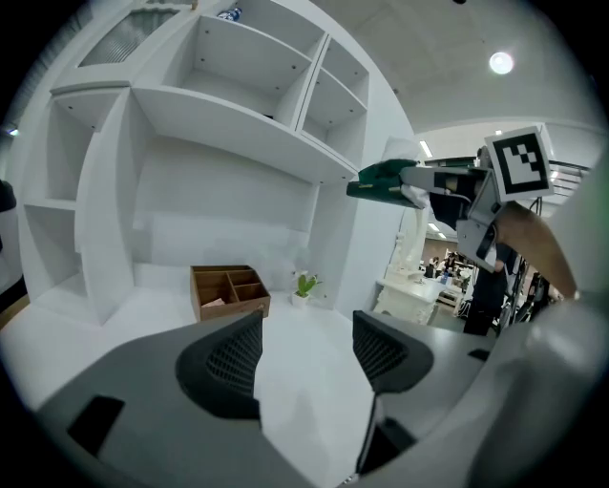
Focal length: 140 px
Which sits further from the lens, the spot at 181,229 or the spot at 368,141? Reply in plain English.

Between the spot at 368,141 and the spot at 181,229, the object deeper in the scene is the spot at 368,141.

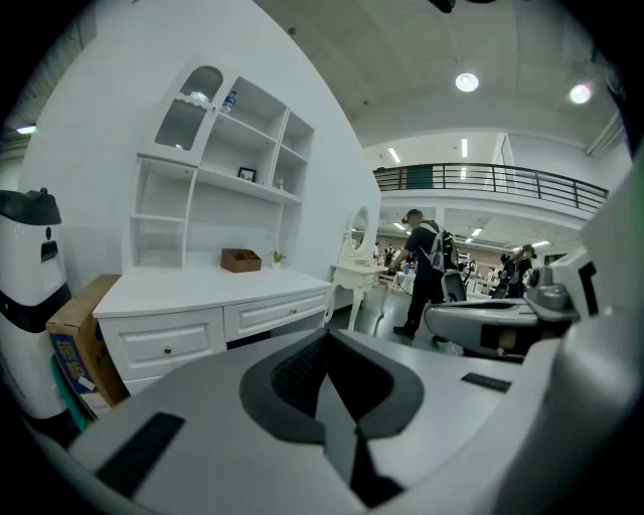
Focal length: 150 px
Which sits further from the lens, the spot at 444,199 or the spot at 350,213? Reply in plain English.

Between the spot at 350,213 and the spot at 444,199, the object deeper in the scene is the spot at 444,199.

